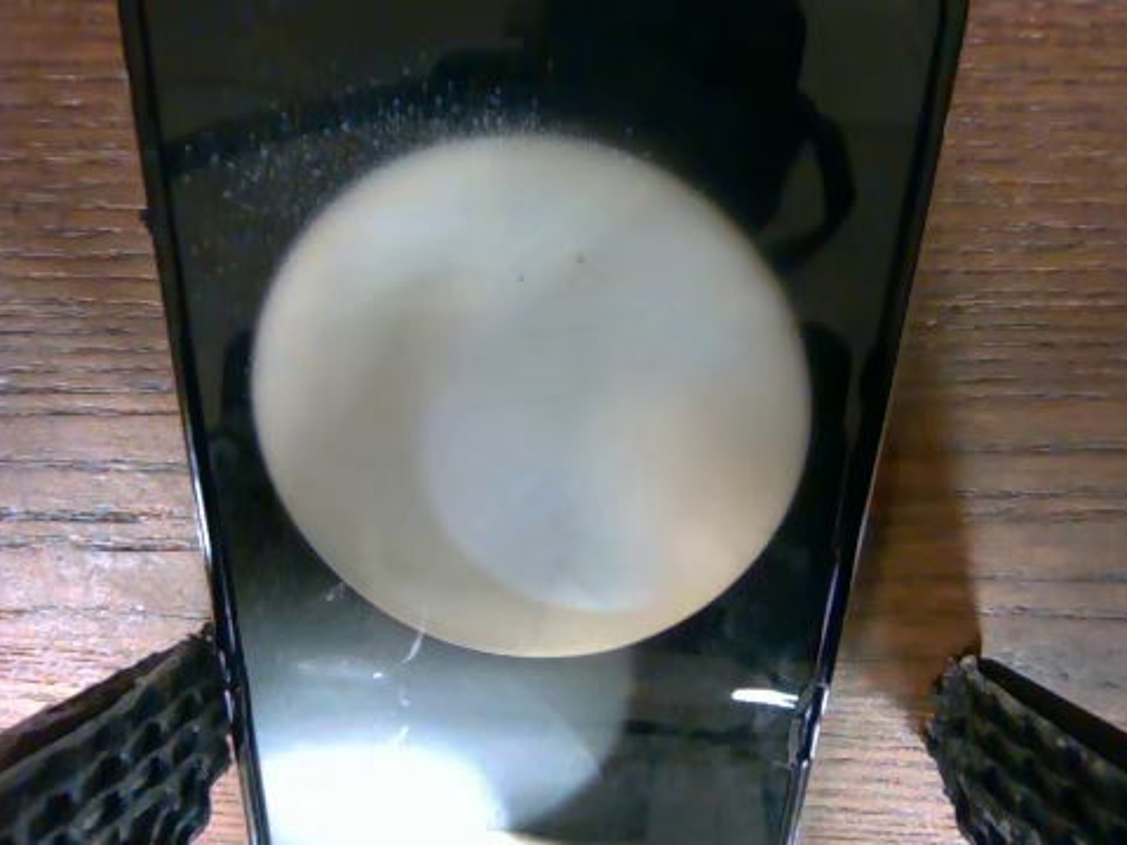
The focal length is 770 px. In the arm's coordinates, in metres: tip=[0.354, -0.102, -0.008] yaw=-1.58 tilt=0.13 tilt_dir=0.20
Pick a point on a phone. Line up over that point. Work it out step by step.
Phone: pixel (419, 740)
Going straight down, the gripper lands at: (593, 679)
Error right in the image ≈ -0.024 m
Error up in the image ≈ -0.011 m
Image right, in the arm's axes = (cos(yaw), sin(yaw)) = (cos(-1.58), sin(-1.58)) = (-0.009, -1.000)
Image up, in the arm's axes = (-sin(yaw), cos(yaw)) = (1.000, -0.009)
Move = error right × image right + error up × image up = -0.024 × (-0.009, -1.000) + (-0.011) × (1.000, -0.009) = (-0.011, 0.024) m
Target = tip + move = (0.354, -0.102) + (-0.011, 0.024) = (0.343, -0.078) m
Length of the move = √((-0.011)² + 0.024²) = 0.026 m
Lined up to begin with (within 0.02 m)? 0.026 ≥ 0.02, so no
